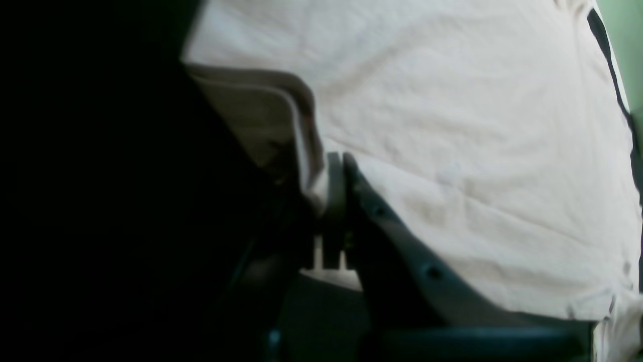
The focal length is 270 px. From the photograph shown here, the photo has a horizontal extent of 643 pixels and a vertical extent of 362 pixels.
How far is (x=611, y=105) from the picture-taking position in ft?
1.520

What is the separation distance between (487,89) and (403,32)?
0.117m

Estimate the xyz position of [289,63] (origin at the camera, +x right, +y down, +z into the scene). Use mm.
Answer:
(-20, -64, 145)

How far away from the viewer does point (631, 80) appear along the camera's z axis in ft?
1.932

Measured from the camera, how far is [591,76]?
0.424 meters

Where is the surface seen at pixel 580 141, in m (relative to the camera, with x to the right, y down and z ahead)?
(0.331, -0.056, 0.351)

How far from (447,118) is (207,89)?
0.597ft

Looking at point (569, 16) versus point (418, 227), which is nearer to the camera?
point (418, 227)

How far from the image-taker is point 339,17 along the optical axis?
0.584 ft

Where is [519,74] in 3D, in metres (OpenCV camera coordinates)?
(0.213, -0.121, 0.300)

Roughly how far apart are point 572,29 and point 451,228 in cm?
44.8

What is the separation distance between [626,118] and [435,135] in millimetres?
573

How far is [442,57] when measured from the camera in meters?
0.235

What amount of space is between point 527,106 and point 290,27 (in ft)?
0.929

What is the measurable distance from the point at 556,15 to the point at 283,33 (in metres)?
0.452

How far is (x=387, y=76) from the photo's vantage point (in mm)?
195

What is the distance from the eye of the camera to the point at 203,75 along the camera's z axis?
0.128m

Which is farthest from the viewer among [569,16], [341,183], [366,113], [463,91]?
[569,16]

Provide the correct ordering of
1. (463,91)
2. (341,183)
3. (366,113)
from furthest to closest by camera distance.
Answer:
(463,91) > (366,113) > (341,183)

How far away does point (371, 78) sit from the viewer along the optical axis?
0.186m

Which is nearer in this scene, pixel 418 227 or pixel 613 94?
pixel 418 227

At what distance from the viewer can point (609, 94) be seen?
0.467 meters

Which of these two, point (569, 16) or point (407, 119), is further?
point (569, 16)
